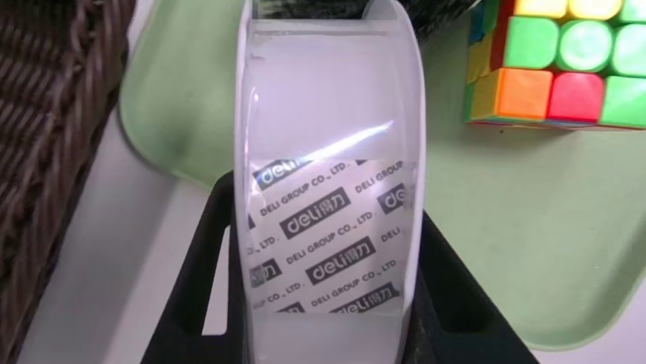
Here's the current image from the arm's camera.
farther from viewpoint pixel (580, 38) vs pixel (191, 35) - Pixel (191, 35)
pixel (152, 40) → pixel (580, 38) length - 7.5 inches
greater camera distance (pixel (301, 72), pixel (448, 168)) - Pixel (448, 168)
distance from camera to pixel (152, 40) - 9.5 inches
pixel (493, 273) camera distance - 9.8 inches
